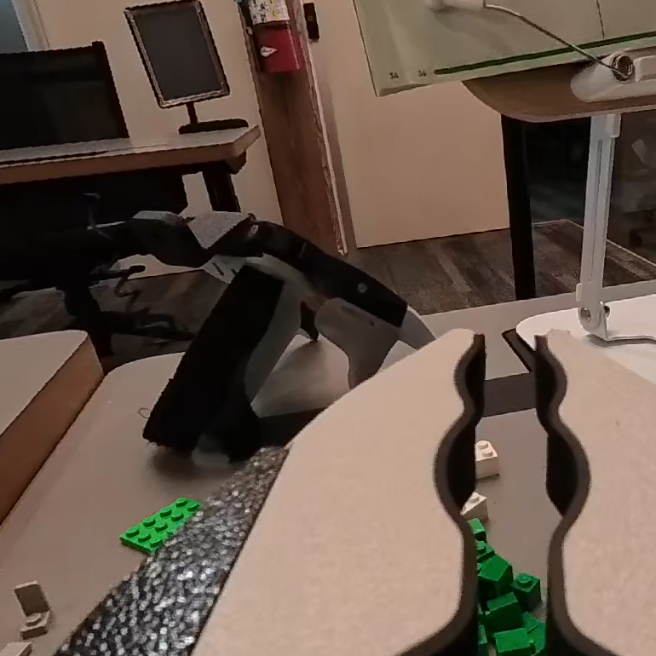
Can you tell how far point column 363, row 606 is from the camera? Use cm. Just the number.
7.2
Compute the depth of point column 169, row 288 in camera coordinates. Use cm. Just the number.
371.8
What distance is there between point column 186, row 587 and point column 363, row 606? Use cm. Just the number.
2.0
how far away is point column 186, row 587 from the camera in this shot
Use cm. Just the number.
7.9
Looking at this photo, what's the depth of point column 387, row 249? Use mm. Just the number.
3880
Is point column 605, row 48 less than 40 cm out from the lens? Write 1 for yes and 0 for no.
1
